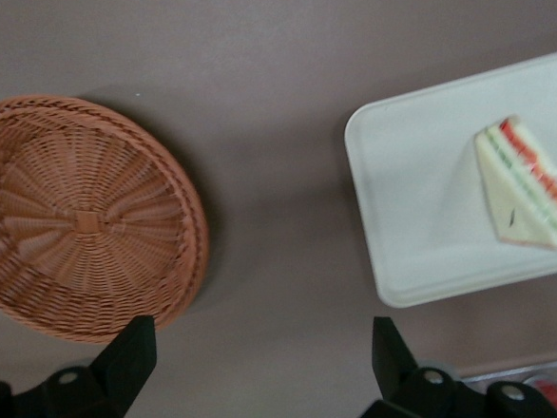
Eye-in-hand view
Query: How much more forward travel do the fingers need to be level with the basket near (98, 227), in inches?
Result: ~10.9 inches
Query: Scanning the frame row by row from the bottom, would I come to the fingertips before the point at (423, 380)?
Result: No
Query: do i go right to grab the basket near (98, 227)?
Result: No
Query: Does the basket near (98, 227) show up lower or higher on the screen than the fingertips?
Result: Higher
